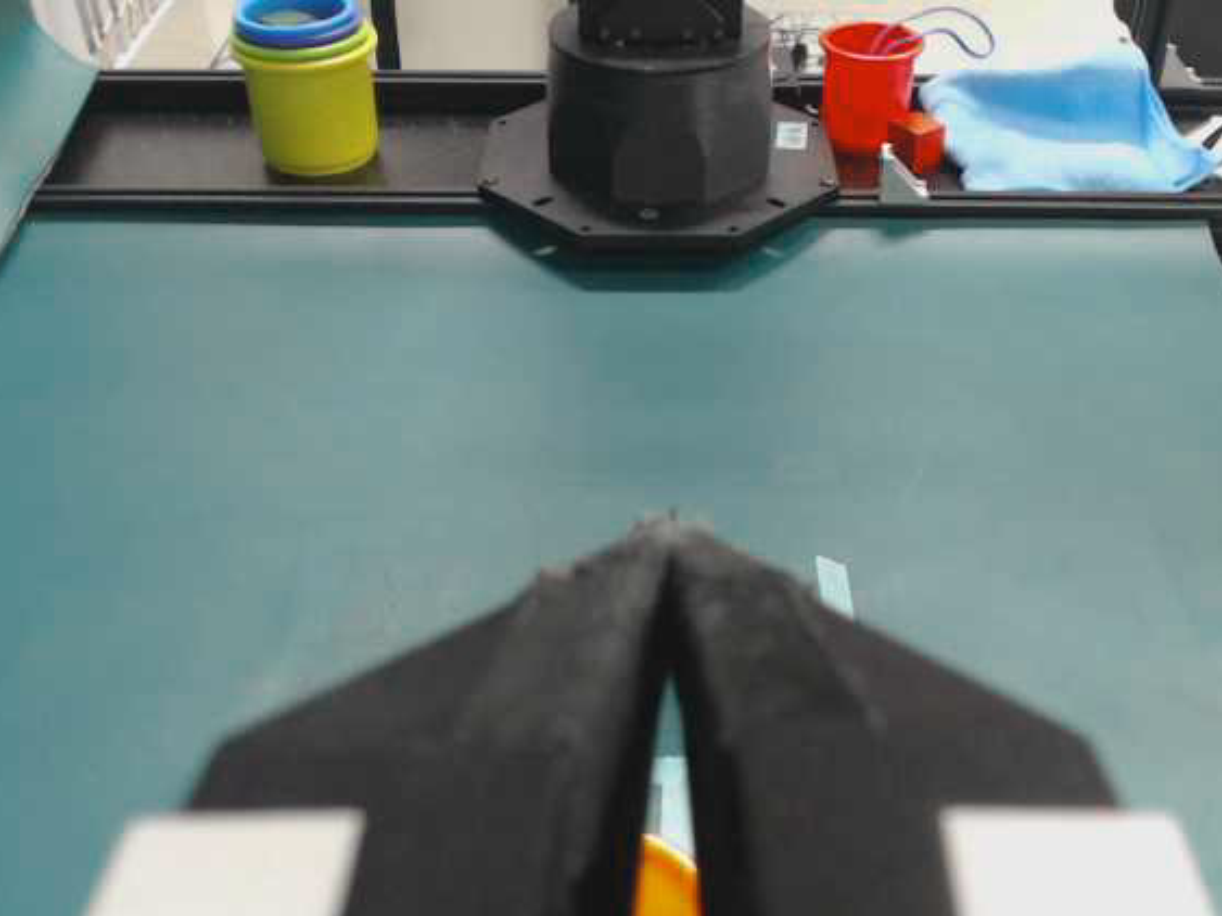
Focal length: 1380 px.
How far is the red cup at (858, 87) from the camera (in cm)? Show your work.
Physical size ≈ 4.7 cm
Edge pixels: (823, 87), (910, 87)
Apparent size = 910 - 823 = 87 px
Depth = focal length × physical size / apparent size = 1380 × 4.7 / 87 = 74.6 cm
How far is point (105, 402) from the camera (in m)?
0.598
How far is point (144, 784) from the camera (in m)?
0.426
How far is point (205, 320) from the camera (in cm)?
65.2
